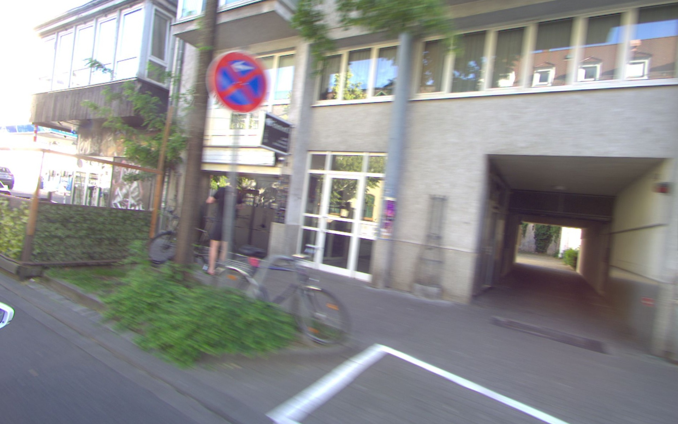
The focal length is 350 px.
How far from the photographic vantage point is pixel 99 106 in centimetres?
950

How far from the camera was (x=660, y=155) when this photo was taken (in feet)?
18.2

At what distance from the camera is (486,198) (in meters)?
7.48

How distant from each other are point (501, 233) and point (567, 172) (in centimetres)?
233

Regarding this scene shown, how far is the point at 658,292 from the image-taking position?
531cm

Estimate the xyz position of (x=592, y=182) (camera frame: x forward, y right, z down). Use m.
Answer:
(8.22, 5.93, -0.89)

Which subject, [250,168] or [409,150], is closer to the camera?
[409,150]

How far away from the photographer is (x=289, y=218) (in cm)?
881

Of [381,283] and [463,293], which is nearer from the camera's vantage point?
[463,293]

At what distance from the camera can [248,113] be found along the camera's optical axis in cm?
356

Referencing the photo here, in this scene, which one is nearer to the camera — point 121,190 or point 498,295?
point 498,295

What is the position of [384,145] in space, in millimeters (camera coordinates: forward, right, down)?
(8004, 1009, -1689)

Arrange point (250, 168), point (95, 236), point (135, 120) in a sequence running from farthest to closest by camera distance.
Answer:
1. point (135, 120)
2. point (250, 168)
3. point (95, 236)

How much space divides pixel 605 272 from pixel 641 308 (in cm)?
464

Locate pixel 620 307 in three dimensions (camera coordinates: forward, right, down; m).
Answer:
(8.04, 6.47, 1.90)

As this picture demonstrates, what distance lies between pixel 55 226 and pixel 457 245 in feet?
23.0

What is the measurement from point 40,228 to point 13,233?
0.54 m

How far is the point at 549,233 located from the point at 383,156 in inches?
1717

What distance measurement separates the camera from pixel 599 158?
6.11 m

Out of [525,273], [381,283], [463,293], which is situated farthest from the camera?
[525,273]

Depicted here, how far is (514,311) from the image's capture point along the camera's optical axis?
6.74 metres

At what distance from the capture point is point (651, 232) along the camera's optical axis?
624cm

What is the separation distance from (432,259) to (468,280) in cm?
79
